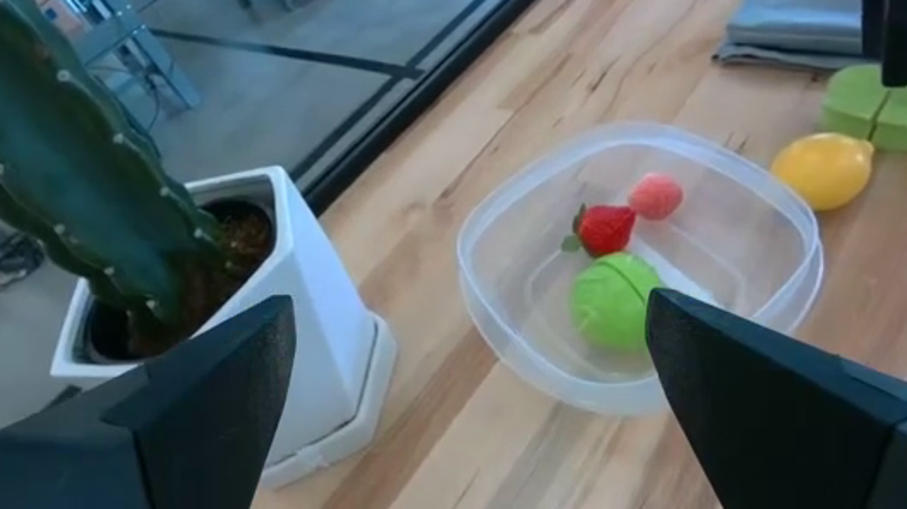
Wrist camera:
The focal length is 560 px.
> If I flick the lemon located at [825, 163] sideways toward whichever left-or-right border of the image is closest, does it go right or left?
right
> A robot computes the horizontal offset from the green ball to the lemon in image pixels, with x increasing rightward. Is that offset positive or negative?
positive
> To get rid of the small red strawberry located at [604, 223] with a single half-width crop, which side should I cut away, left or right?
right
> If fog creeps into the image from the bottom edge, which of the green ball or the lemon is swallowed first?
the green ball
> If the small red strawberry located at [604, 223] slid a bit leftward in the camera's view, would the room between it and the gripper become smaller or larger?
smaller
> With y measured upward from the image's bottom edge, is the y of the green ball greater than the y of the pink toy?
no
